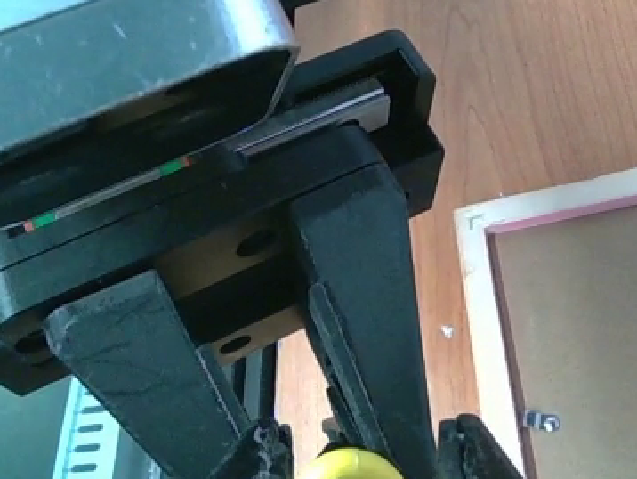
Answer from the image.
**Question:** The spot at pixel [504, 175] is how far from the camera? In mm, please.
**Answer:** 386 millimetres from the camera.

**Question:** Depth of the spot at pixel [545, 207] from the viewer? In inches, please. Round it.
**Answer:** Looks like 14 inches.

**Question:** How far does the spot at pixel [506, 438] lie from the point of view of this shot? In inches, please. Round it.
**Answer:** Approximately 12 inches.

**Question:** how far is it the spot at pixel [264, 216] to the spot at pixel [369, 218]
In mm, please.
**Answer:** Estimated: 19 millimetres.

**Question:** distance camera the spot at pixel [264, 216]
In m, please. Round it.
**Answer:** The depth is 0.12 metres.

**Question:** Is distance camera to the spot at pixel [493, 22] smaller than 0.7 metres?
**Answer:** yes

